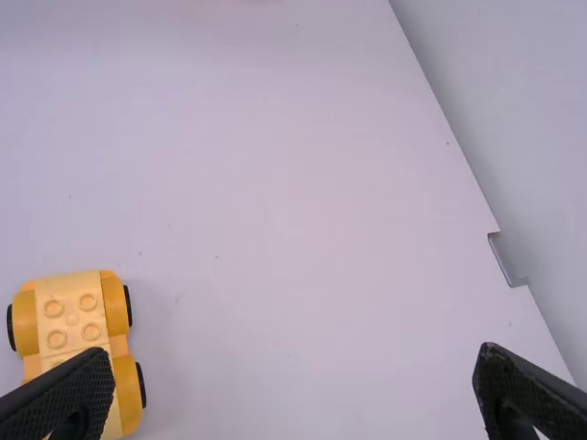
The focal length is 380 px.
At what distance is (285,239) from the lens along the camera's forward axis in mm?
317

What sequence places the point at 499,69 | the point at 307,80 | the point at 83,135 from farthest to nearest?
the point at 499,69 > the point at 307,80 > the point at 83,135

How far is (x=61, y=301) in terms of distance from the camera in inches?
7.64

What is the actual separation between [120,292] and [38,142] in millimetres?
137

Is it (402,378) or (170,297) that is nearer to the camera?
(170,297)

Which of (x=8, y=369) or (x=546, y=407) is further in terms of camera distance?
(x=8, y=369)

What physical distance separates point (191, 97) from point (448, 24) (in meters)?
0.386

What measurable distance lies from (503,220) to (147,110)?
0.423 m

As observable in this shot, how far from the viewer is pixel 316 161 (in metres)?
0.371

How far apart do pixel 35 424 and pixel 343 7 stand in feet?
1.868

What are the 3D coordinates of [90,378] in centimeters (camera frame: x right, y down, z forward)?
(-4.6, 3.6, 8.4)

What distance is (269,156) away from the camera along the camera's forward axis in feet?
1.148

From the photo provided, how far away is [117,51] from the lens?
331mm

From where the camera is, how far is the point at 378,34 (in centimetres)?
52.7

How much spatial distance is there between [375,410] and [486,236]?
254 millimetres

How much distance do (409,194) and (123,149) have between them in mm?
283

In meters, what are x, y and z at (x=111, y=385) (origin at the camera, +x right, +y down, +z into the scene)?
(-0.046, 0.042, 0.094)

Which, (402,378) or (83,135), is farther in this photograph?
(402,378)

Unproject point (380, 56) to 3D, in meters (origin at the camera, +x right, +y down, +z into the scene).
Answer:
(0.115, -0.216, 0.503)

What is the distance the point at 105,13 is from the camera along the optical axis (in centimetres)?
34.2

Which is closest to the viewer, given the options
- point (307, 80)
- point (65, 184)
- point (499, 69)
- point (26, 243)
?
point (26, 243)

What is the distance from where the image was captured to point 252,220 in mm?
312

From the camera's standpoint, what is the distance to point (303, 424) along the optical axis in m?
0.258
